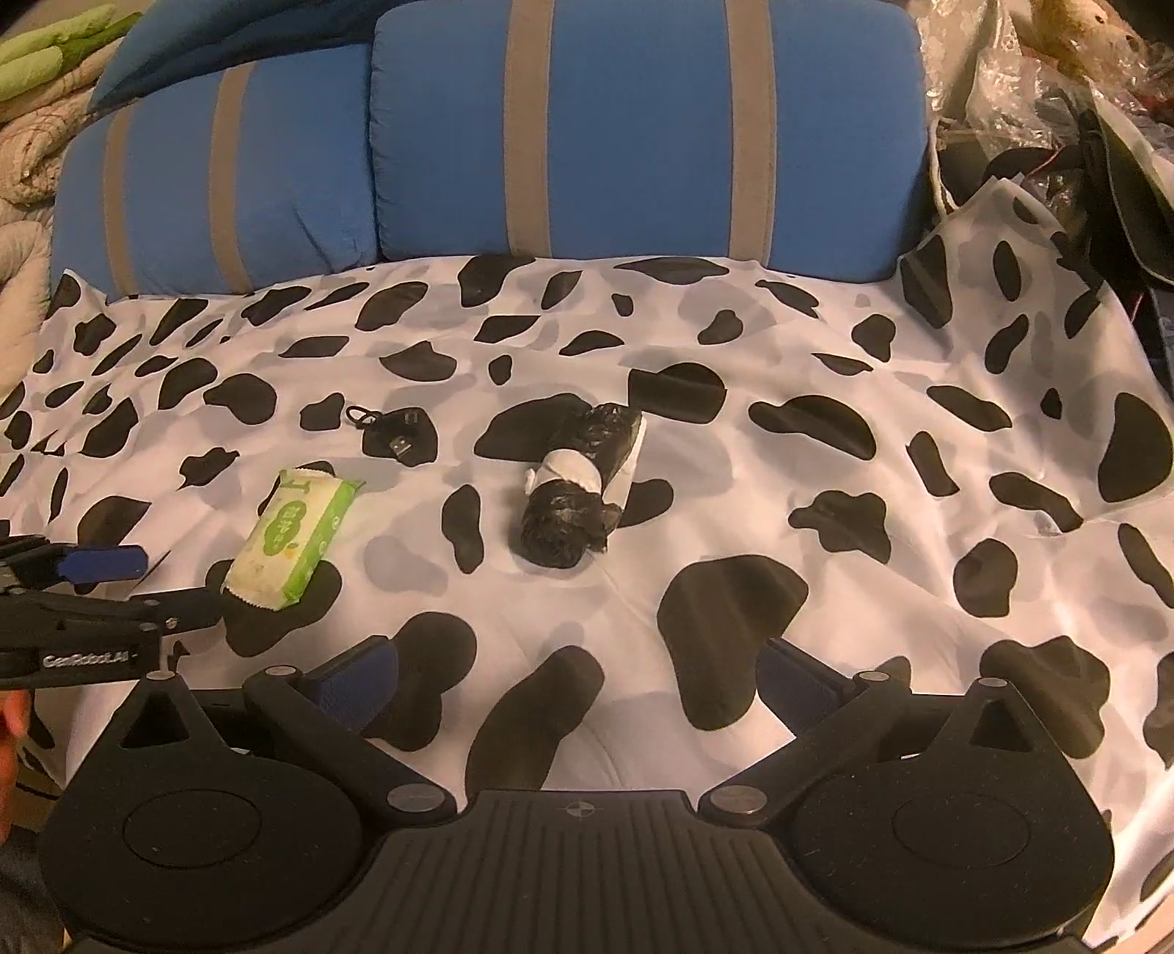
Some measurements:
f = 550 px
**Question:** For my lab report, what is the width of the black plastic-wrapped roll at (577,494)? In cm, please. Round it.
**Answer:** 6 cm wide.

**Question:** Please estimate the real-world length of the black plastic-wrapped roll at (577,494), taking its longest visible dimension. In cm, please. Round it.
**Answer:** Approximately 10 cm.

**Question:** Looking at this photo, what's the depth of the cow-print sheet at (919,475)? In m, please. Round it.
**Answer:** 0.31 m from the camera.

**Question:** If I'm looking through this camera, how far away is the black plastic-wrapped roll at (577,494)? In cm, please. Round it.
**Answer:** Roughly 28 cm.

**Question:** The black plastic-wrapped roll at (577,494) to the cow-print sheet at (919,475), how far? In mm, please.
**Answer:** That's roughly 224 mm.

